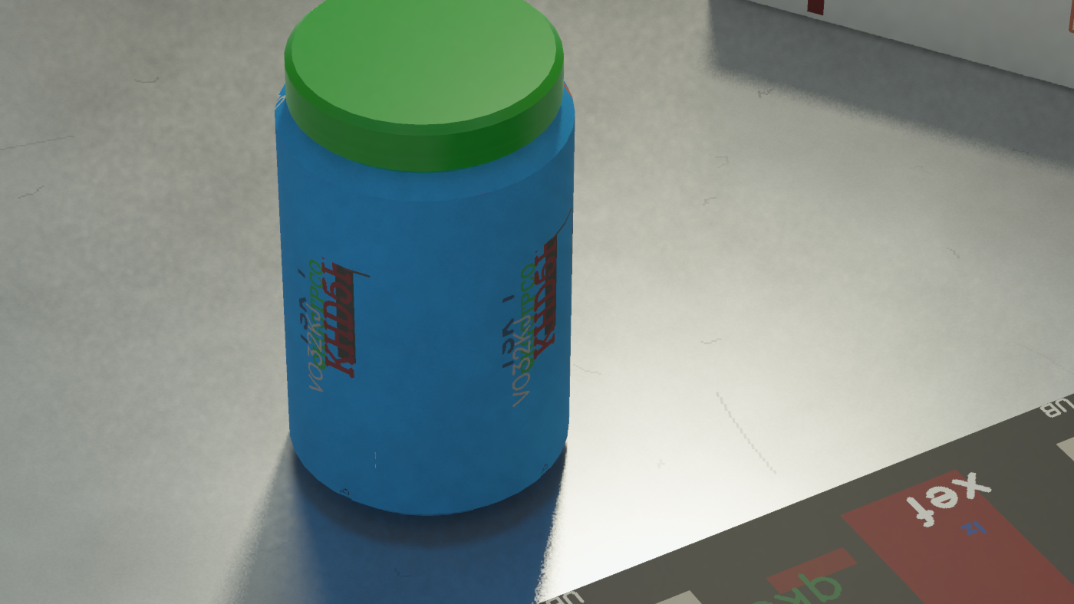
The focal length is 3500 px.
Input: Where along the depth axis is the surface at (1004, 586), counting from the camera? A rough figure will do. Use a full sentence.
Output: In this image, the depth of the surface at (1004, 586) is roughly 35 inches.
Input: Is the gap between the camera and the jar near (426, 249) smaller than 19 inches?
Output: No
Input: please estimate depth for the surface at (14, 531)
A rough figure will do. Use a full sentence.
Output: The surface at (14, 531) lies at roughly 37 inches from the camera.
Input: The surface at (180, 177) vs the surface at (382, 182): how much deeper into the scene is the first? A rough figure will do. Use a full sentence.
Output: Along the depth axis, the surface at (180, 177) lies beyond the surface at (382, 182) by 8 inches.
